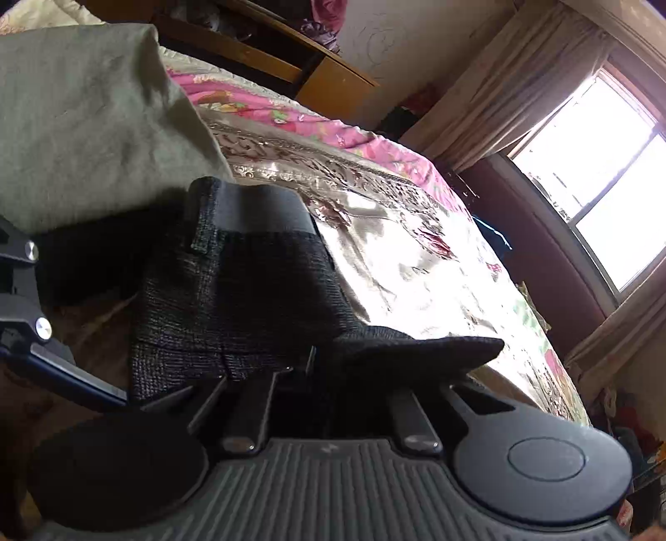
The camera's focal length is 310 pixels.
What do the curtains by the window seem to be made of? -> Fabric
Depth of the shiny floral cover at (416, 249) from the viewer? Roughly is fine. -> 492 mm.
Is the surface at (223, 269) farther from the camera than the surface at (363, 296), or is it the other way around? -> The surface at (363, 296).
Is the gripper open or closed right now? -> It looks closed on dark fabric
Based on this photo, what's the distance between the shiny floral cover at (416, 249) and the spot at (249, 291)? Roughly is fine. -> 376 mm.
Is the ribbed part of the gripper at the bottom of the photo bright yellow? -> No, it's dark grey
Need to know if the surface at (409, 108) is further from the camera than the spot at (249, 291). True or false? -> True.
